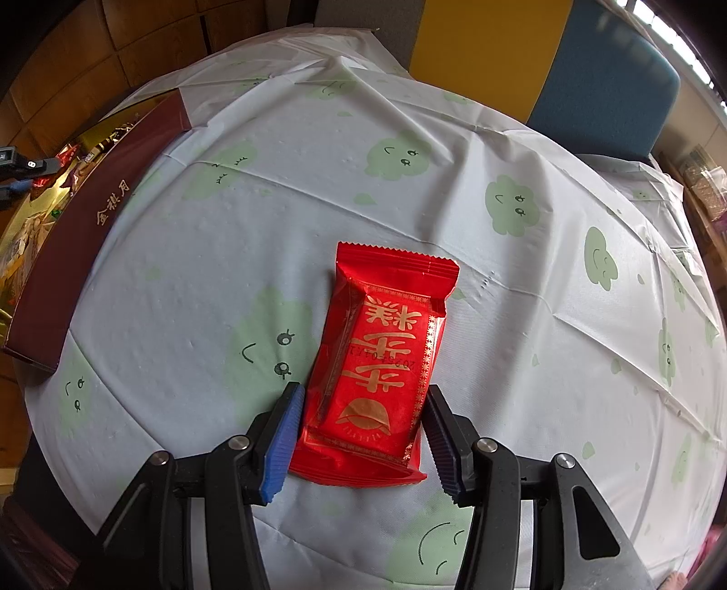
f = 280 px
From the image, the width of the bright red packet is estimated at 50mm.
Along the camera's viewing axis, the bright red packet is 121mm out.
